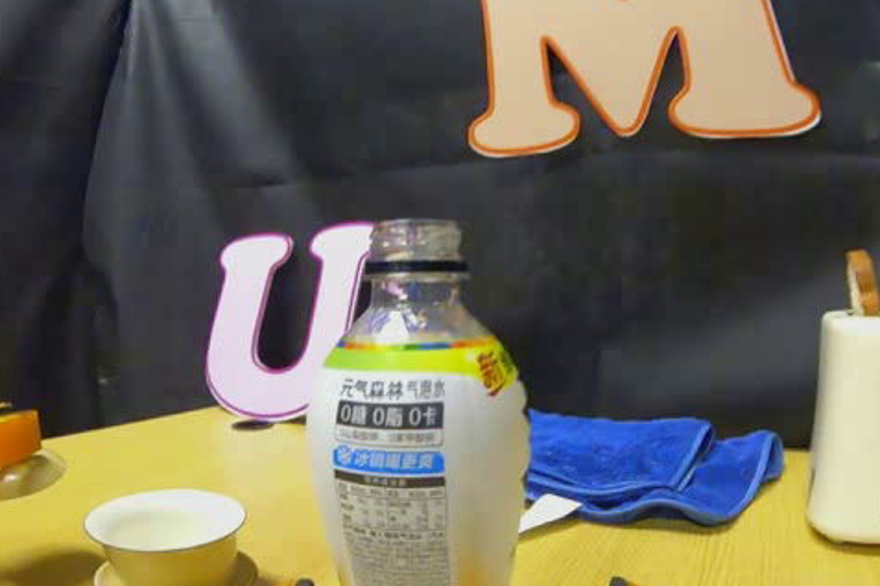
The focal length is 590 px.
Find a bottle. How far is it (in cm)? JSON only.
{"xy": [421, 428], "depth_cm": 14.6}
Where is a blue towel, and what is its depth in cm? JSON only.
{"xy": [609, 465], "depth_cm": 48.2}
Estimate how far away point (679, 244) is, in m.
0.576
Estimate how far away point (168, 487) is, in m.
0.500
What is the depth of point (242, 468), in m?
0.565
